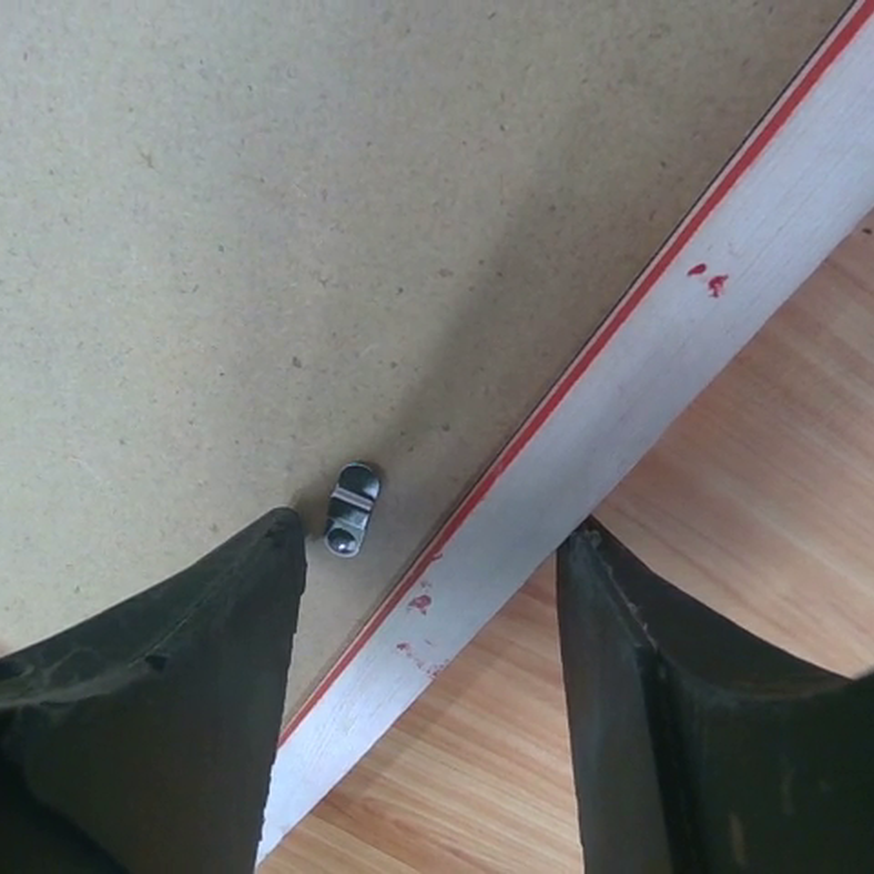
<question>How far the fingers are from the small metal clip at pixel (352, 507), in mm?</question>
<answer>14 mm.</answer>
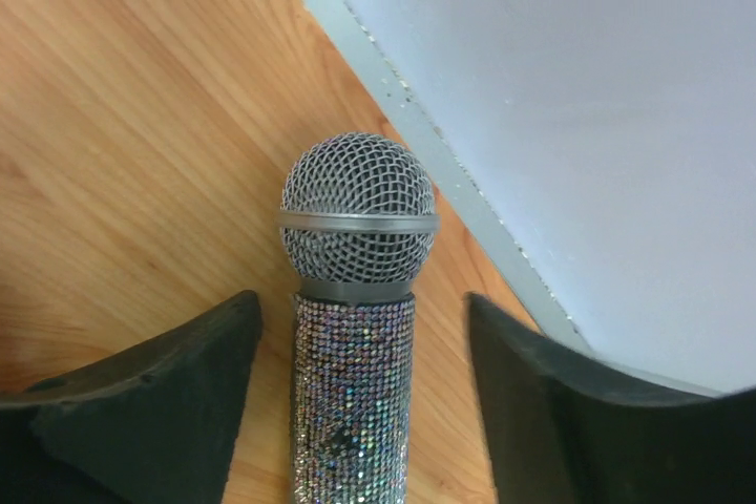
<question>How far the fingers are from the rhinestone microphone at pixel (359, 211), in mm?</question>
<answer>39 mm.</answer>
